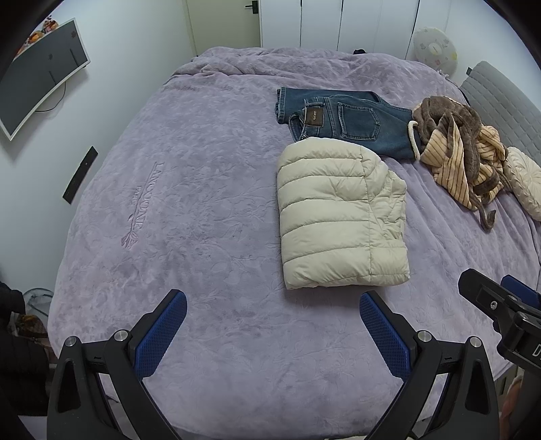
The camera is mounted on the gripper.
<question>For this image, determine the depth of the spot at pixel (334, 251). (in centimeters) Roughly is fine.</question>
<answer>30 cm</answer>
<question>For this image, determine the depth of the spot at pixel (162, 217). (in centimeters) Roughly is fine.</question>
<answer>42 cm</answer>
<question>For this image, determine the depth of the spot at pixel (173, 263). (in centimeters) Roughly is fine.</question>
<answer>38 cm</answer>
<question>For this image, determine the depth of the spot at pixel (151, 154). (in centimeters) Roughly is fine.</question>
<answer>52 cm</answer>
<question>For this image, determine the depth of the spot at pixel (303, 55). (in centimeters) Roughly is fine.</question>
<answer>78 cm</answer>
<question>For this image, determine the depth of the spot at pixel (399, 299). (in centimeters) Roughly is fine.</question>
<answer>32 cm</answer>
